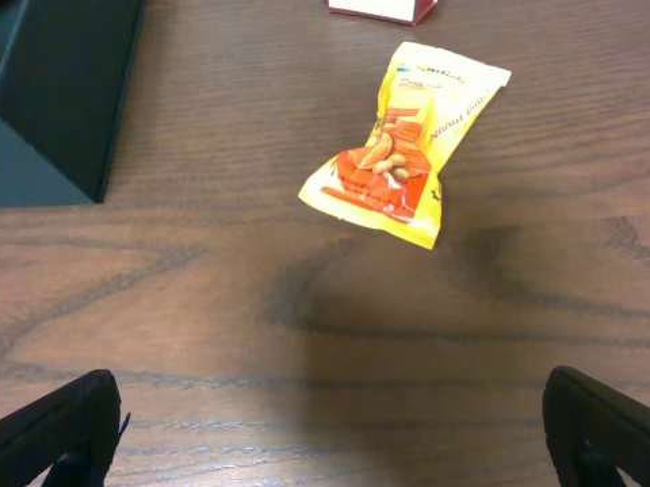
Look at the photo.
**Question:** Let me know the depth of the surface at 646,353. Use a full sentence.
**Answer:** The z-distance from the camera to the surface at 646,353 is 193 mm.

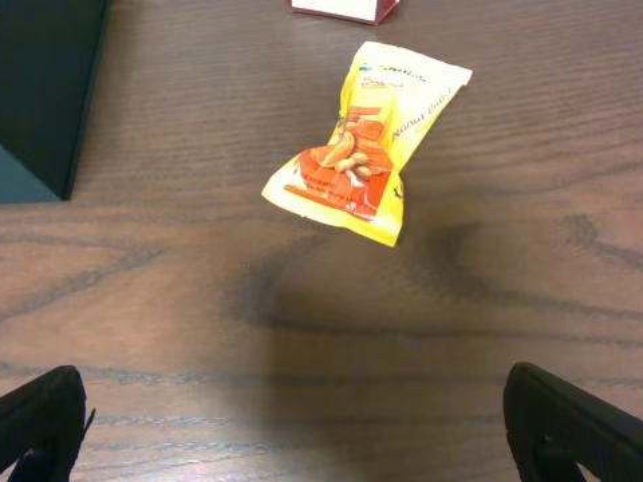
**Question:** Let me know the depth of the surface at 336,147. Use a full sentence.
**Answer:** The z-distance from the camera to the surface at 336,147 is 200 mm.

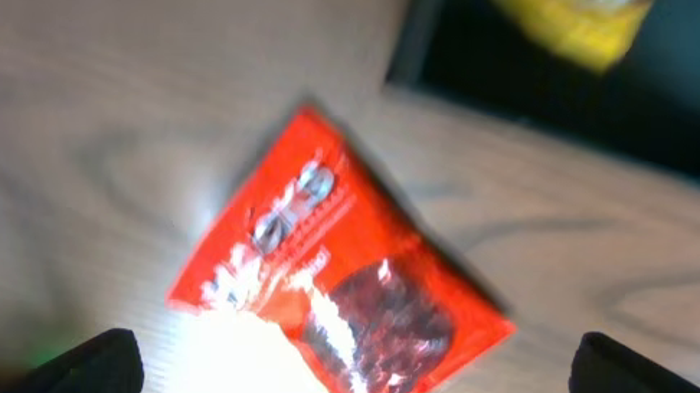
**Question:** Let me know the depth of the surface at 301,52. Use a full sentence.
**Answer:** The z-distance from the camera to the surface at 301,52 is 236 mm.

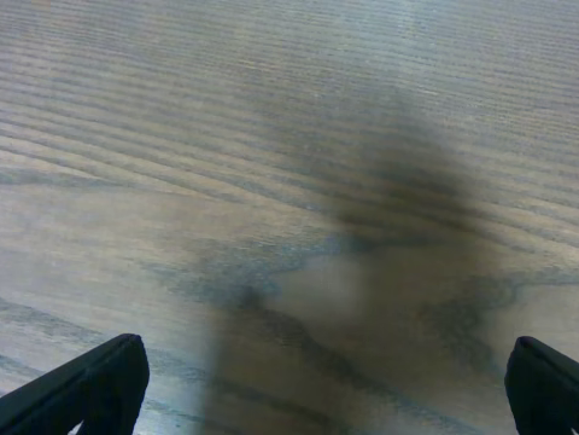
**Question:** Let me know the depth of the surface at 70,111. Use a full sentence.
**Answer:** The z-distance from the camera to the surface at 70,111 is 211 mm.

